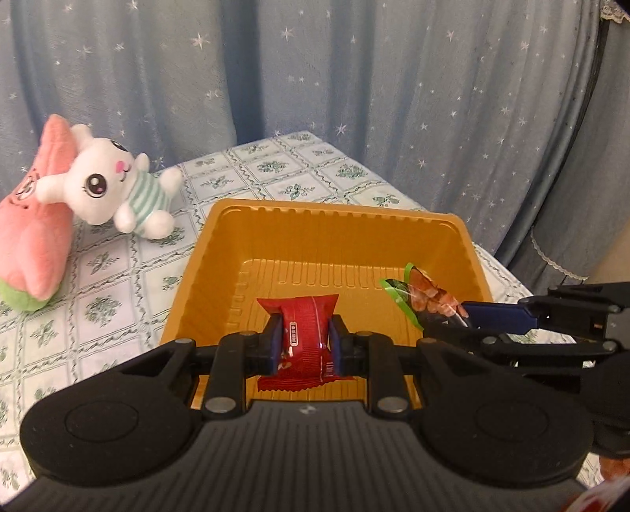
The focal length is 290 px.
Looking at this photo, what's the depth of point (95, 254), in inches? The camera is 13.1in from point (95, 254).
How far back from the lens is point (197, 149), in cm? About 52.4cm from the camera.
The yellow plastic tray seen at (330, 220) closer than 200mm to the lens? No.
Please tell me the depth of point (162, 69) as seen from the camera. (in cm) Point (162, 69) sits about 41.2cm away.
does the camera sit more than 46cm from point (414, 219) No.
